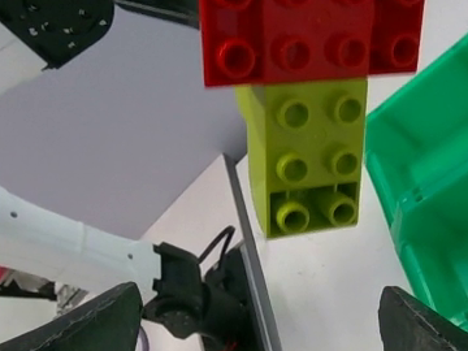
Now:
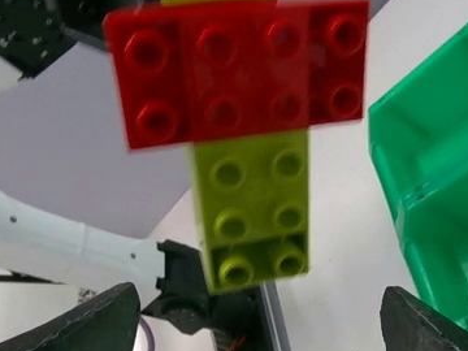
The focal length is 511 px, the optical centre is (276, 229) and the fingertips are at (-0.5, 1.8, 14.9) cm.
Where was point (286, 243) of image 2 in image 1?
[338, 193]
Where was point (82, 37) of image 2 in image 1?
[135, 6]
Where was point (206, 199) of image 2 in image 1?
[269, 142]
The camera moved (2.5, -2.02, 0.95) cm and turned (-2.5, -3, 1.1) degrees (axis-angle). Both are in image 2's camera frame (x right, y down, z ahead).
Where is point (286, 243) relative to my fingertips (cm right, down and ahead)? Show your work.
Match in image 1: (338, 193)
Lens distortion: small
Corrected for the turn = (338, 193) rotated by (2.5, 3, -1.1) degrees = (365, 169)
Disparity in x = 365 - 286 = 79 px
Pixels from centre = 365 - 276 = 89 px
Depth = (focal length × move right - pixels from centre × move ahead) / disparity = (511 × 2.5 - 89 × 0.95) / 79 = (1277.5 - 84.55) / 79 = 1192.95 / 79 = 15.1 cm
Right of the camera = (x - centre x) × depth / focal length = (286 - 276) × 15.1 / 511 = 0.3 cm
Down from the camera = (y - centre y) × depth / focal length = (243 - 229) × 15.1 / 511 = 0.4 cm
From the fingertips = (right, down, depth) - fingertips = (0.3, 0.4, 15.1) - (-0.5, 1.8, 14.9) = (0.8, -1.4, 0.2) cm
Would the fingertips close on that exact spot? maybe
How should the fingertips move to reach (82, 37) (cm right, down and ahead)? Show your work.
Match in image 1: (135, 6)
Lens distortion: small
Corrected for the turn = (135, 6) rotated by (2.5, 3, -1.1) degrees = (156, -15)
Disparity in x = 156 - 82 = 74 px
Pixels from centre = 156 - 276 = -120 px
Depth = (focal length × move right - pixels from centre × move ahead) / disparity = (511 × 2.5 - (-120) × 0.95) / 74 = (1277.5 - (-114)) / 74 = 1391.5 / 74 = 18.8 cm
Right of the camera = (x - centre x) × depth / focal length = (82 - 276) × 18.8 / 511 = -7.1 cm
Down from the camera = (y - centre y) × depth / focal length = (37 - 229) × 18.8 / 511 = -7.1 cm
From the fingertips = (right, down, depth) - fingertips = (-7.1, -7.1, 18.8) - (-0.5, 1.8, 14.9) = (-6.6, -8.9, 3.9) cm
Would the fingertips close on that exact spot? no
